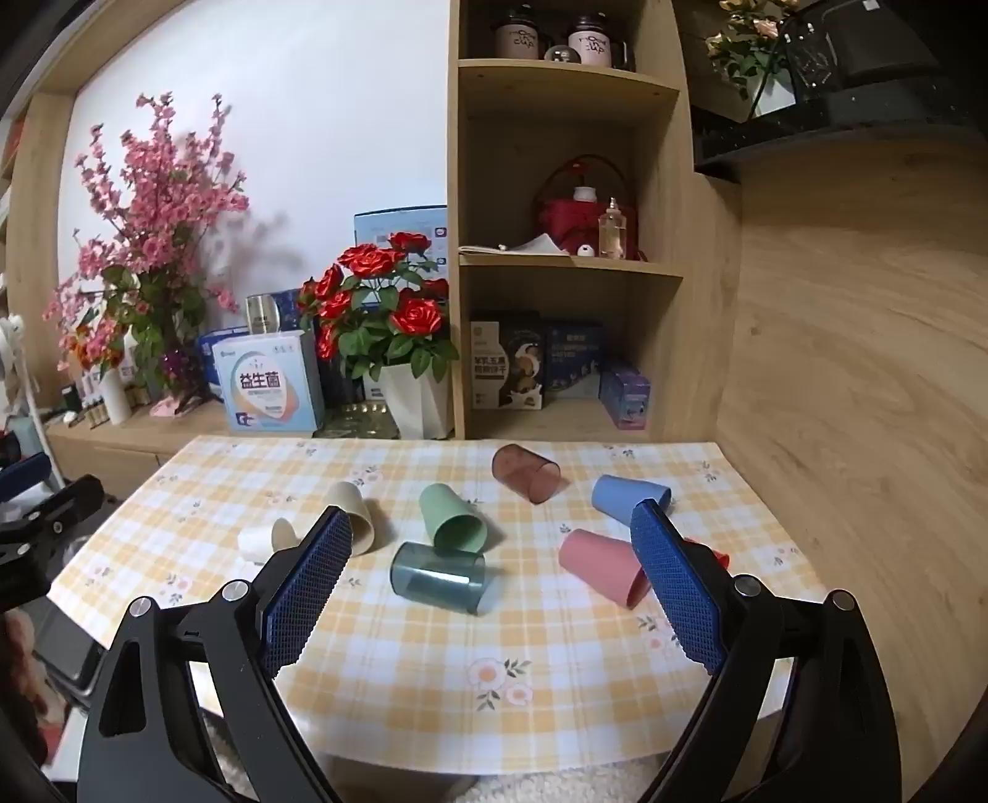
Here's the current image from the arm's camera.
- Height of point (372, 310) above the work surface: 26.9 centimeters.
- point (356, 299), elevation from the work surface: 29.6 centimeters.
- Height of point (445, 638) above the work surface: 0.0 centimeters.
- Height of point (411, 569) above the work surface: 5.7 centimeters.
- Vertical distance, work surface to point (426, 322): 25.1 centimeters.
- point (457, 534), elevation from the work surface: 1.6 centimeters.
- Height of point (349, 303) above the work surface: 29.1 centimeters.
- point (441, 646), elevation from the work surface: 0.0 centimeters.
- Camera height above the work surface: 36.5 centimeters.
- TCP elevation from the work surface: 27.9 centimeters.
